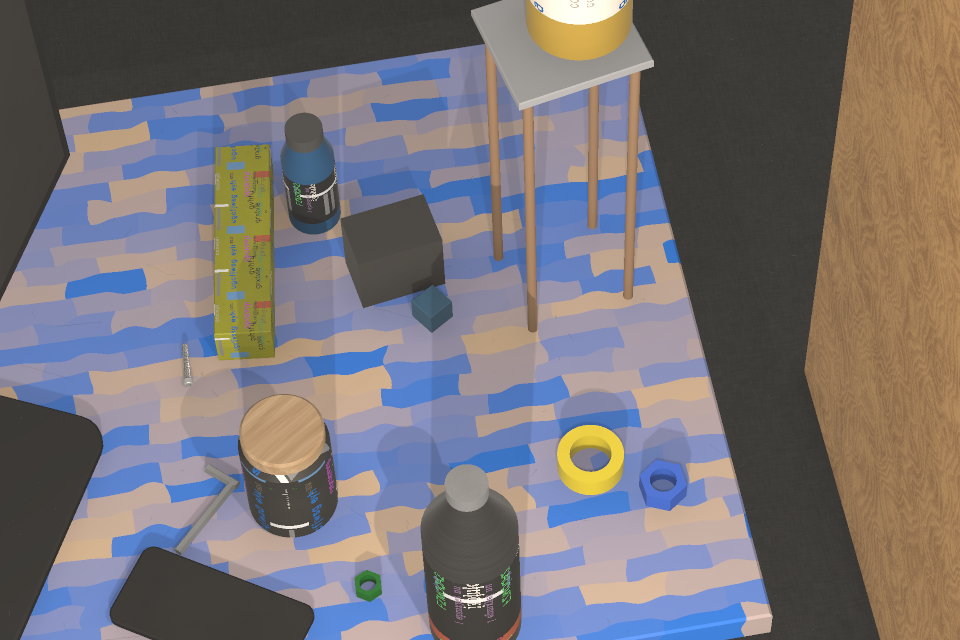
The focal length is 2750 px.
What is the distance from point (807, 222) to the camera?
301.8cm

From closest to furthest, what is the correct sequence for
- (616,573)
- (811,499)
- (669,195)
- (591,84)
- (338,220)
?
(591,84) < (616,573) < (338,220) < (811,499) < (669,195)

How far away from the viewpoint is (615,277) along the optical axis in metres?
2.210

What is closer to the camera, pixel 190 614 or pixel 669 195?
pixel 190 614

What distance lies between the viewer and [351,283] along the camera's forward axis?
221.4 cm

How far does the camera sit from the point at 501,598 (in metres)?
1.958

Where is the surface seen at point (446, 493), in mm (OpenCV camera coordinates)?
(-23, 118, 1875)

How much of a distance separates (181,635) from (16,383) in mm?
269

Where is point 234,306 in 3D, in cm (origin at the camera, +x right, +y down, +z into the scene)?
(-19.3, -1.1, 215.9)

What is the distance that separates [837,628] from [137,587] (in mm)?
928

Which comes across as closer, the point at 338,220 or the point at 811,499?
the point at 338,220

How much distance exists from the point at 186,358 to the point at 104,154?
0.727ft

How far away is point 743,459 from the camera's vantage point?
2.857 m

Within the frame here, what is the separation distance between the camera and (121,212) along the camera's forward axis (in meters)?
2.259

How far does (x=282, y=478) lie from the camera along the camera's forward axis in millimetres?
2012

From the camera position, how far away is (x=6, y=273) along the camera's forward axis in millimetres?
2068

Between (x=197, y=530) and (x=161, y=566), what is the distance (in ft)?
0.133
